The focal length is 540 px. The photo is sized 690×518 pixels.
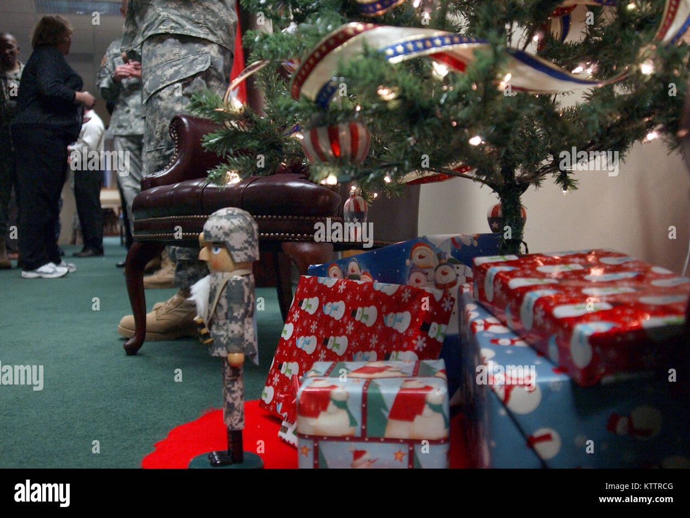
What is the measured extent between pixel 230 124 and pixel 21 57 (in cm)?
852

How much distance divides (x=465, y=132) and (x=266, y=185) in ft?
2.15

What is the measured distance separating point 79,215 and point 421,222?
337cm

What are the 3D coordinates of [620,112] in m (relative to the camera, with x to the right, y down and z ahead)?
(0.40, -0.21, 0.77)

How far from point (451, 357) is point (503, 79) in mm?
523

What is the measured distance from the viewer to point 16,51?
3664 mm

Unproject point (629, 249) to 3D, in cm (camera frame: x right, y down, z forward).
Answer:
(72, -2, 136)

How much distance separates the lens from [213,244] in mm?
763

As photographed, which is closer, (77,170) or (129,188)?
(129,188)

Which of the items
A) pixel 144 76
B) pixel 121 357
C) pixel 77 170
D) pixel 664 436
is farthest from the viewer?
pixel 77 170

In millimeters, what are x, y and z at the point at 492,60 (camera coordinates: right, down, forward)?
(162, -218, 592)

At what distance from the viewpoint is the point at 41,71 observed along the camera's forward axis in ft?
9.91

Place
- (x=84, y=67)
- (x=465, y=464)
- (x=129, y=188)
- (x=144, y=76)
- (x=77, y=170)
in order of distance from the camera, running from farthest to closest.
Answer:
(x=84, y=67) → (x=77, y=170) → (x=129, y=188) → (x=144, y=76) → (x=465, y=464)

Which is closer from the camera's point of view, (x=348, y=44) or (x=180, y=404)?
(x=348, y=44)

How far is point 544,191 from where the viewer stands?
1.77 meters

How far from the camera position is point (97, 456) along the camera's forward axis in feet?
2.79

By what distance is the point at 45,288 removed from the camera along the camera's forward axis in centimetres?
298

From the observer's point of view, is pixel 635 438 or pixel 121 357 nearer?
pixel 635 438

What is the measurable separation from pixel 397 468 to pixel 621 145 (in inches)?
24.0

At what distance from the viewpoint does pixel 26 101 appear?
310cm

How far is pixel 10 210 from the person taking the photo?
5690mm

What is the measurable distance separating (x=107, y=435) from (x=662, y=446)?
2.76 ft

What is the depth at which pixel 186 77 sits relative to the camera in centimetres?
173
